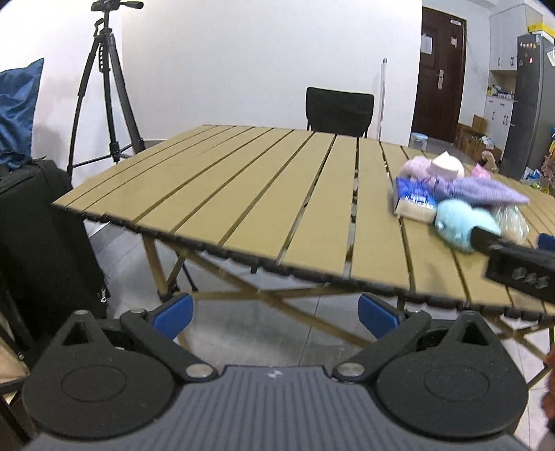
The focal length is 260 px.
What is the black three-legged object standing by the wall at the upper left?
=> A tripod
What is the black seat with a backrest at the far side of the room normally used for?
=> Sitting on
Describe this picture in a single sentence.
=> A black gripper reaches toward a long slatted wooden table with a pile of colourful items at its right end, in a white-walled room with a grey floor.
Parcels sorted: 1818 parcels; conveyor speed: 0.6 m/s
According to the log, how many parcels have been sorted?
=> The log says 1818 parcels have been sorted.
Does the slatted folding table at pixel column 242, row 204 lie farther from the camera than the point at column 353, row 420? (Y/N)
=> Y
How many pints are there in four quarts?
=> Eight pints
